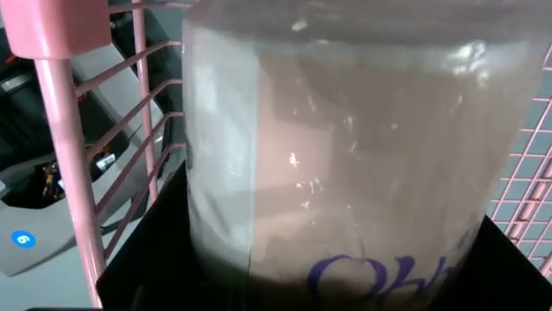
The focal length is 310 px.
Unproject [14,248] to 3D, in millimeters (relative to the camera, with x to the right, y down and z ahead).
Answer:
(-567, 202, 682)

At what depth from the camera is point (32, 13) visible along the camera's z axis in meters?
0.089

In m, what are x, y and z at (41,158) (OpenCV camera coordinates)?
(-0.468, 0.006, 0.623)

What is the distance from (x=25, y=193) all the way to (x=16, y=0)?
74.2cm

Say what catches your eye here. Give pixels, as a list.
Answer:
- pack (358, 149)

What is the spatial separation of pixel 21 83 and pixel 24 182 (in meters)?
0.231

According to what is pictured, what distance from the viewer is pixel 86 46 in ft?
0.350

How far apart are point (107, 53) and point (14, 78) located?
18.5 cm

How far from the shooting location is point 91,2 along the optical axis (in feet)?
0.349

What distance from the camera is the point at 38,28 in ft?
0.296

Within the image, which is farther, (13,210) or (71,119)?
(13,210)

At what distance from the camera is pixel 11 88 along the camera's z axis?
567 mm

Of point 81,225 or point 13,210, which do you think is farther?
point 13,210

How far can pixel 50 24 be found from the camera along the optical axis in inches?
3.61

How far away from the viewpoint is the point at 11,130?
0.603 m

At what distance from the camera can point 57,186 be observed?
2.215 ft

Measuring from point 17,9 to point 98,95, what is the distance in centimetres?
54.8
